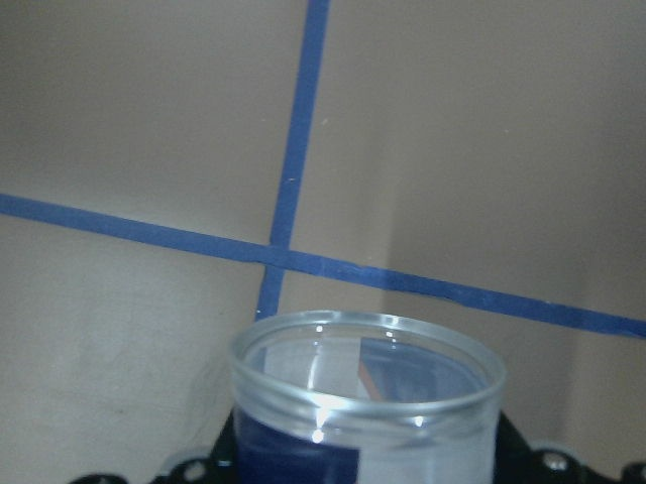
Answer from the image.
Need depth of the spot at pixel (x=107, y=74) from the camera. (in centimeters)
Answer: 22.5
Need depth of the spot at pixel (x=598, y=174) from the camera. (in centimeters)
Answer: 21.9
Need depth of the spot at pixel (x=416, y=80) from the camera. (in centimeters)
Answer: 21.9
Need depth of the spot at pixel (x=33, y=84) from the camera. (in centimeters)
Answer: 22.7
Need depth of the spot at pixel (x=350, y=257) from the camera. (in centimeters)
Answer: 22.7
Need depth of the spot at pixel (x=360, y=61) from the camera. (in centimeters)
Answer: 22.0
